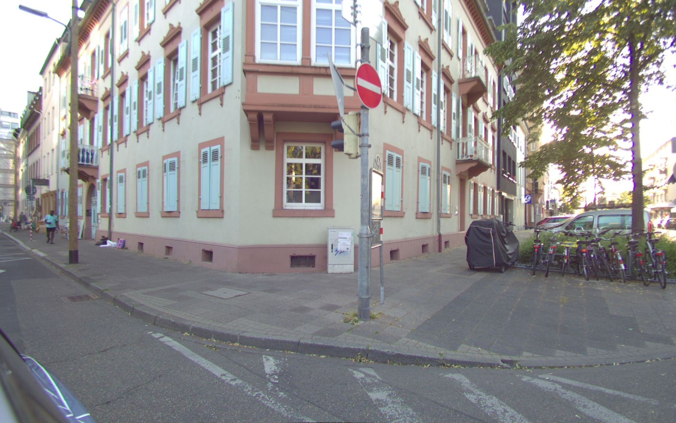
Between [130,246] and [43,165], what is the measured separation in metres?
25.6

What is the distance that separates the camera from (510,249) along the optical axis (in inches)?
334

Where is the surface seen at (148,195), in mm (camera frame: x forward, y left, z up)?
(12506, 6580, 520)

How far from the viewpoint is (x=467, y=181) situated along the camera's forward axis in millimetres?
16651

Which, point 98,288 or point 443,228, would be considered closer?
point 98,288

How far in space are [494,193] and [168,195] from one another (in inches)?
771

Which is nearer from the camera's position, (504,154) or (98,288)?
(98,288)

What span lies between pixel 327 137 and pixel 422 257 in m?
5.12

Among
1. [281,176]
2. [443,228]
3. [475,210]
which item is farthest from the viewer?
[475,210]

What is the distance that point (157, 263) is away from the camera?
10273 millimetres

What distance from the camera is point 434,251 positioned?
41.3ft

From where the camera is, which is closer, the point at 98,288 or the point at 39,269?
the point at 98,288

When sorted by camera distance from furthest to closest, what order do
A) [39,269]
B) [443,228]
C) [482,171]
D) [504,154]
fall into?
1. [504,154]
2. [482,171]
3. [443,228]
4. [39,269]

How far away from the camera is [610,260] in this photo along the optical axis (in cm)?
805

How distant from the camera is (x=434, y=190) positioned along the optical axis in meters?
12.8

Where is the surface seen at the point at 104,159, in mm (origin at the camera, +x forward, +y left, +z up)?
(16882, 10974, 2361)

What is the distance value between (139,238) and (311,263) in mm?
7932

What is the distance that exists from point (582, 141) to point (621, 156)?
15.1 metres

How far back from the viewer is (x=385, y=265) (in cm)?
911

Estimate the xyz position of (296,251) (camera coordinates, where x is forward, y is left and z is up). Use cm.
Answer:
(829, 86, -94)

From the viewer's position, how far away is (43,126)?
31.7 metres

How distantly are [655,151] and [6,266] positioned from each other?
4224 inches

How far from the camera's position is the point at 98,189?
17.3 metres
